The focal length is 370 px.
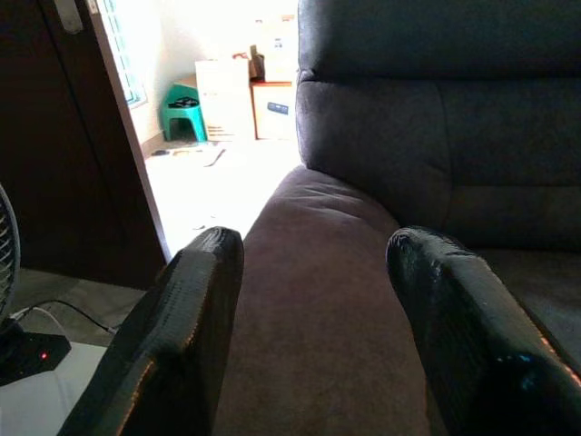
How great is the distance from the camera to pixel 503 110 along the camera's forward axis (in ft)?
2.072

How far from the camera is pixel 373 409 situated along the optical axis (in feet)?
1.088

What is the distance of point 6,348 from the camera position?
616mm

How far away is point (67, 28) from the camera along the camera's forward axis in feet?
2.783

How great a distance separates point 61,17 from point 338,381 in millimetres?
982

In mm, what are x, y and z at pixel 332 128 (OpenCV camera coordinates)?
(71, -164, 686)

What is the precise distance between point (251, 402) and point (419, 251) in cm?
27.8

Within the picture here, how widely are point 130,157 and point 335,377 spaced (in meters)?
0.860

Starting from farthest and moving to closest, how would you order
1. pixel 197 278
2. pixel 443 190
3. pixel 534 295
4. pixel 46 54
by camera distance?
pixel 46 54, pixel 443 190, pixel 534 295, pixel 197 278

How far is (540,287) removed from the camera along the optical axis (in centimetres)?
56.2

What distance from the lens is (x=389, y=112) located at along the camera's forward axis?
65.8 cm

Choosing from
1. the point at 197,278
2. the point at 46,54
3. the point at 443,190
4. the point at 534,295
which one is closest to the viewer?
the point at 197,278

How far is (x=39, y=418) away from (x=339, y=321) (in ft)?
1.465

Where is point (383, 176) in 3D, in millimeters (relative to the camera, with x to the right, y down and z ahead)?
(163, -72, 670)

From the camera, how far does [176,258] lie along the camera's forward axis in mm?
75

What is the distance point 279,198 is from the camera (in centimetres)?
64.6

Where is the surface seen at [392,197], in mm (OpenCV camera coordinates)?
(181, -34, 674)

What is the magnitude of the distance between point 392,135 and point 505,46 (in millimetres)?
228

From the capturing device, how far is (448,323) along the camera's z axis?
69 mm

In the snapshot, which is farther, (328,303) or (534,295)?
(534,295)

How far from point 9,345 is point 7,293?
366 millimetres

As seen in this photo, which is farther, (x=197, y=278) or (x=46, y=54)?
(x=46, y=54)

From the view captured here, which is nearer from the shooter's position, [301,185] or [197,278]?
[197,278]
